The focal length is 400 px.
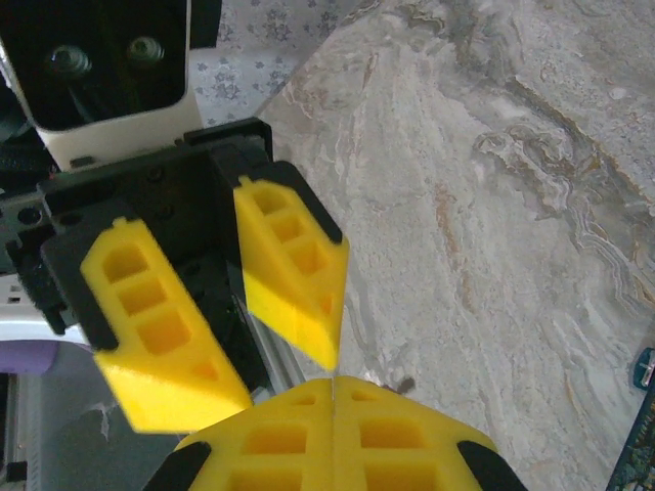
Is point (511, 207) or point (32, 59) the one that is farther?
point (511, 207)

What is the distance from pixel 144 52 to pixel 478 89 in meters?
0.352

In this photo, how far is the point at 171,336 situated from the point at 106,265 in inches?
1.03

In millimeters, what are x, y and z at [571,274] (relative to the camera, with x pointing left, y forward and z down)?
(-177, 288, 21)

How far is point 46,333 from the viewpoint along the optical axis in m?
0.343

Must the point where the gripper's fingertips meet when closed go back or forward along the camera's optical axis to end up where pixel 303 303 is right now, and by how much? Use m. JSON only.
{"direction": "forward", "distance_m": 0.023}

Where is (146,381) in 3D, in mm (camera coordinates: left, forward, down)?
(43, 93, 32)

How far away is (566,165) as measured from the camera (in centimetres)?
31.5

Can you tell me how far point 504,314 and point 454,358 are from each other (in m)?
0.052

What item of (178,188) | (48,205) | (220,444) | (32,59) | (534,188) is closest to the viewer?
(220,444)

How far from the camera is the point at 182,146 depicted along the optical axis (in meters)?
0.141

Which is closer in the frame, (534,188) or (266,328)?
(534,188)

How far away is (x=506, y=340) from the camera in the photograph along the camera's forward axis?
0.984 feet

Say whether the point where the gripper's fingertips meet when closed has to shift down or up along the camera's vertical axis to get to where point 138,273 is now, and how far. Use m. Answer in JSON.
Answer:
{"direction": "up", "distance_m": 0.028}

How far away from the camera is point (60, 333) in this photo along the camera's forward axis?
145 mm

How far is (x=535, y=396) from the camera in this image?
0.277m

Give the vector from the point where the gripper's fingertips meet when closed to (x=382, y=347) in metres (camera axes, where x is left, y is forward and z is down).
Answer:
(-0.047, 0.263, 0.055)

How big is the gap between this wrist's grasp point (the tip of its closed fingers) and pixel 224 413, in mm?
27

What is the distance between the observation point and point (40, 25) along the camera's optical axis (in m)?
0.090

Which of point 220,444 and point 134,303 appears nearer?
point 220,444

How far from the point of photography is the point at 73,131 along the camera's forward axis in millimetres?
117

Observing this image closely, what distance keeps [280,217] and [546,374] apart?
0.246 meters

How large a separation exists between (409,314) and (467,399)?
82mm

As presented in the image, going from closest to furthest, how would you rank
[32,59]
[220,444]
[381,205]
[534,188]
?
[220,444] < [32,59] < [534,188] < [381,205]

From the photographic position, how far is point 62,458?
592 mm

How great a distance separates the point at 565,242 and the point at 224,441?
0.305m

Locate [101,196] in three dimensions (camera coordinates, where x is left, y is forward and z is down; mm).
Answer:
(72, 126, -16)
